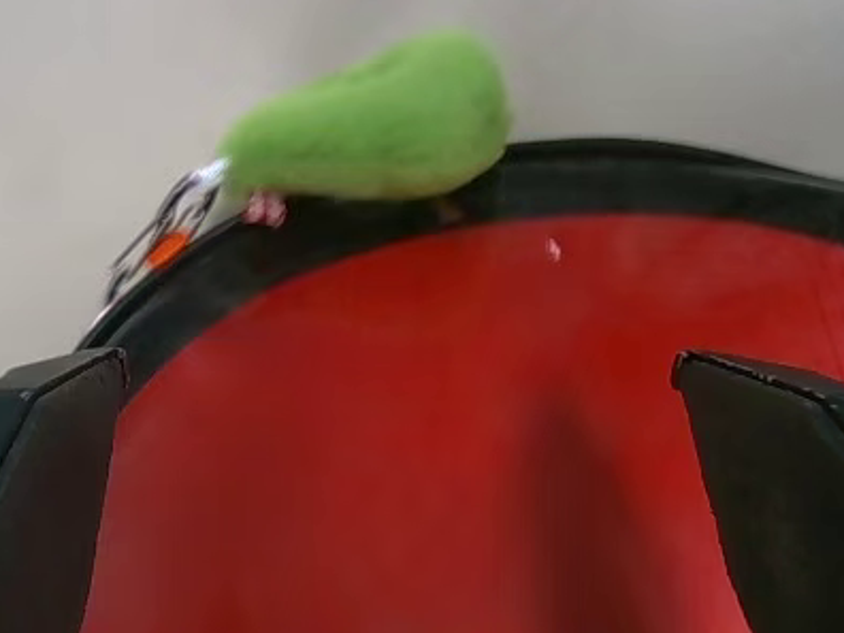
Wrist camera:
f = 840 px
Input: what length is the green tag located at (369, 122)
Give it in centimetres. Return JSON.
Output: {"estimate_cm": 6.1}
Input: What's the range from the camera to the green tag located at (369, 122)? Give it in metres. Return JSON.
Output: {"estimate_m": 0.155}
